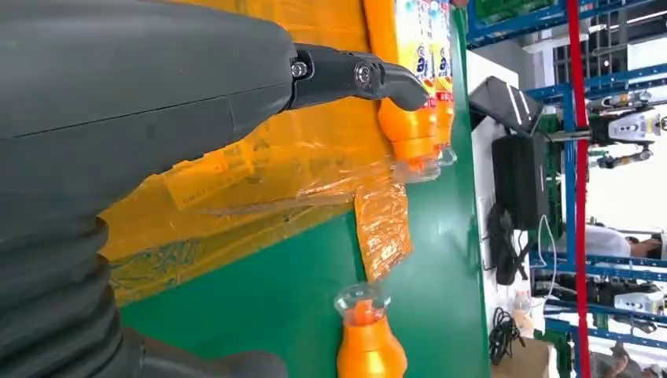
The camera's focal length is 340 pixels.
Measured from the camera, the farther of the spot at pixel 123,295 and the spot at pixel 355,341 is the spot at pixel 355,341.
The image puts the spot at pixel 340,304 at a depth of 14.5 in.
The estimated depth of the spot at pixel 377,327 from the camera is 14.3 in.
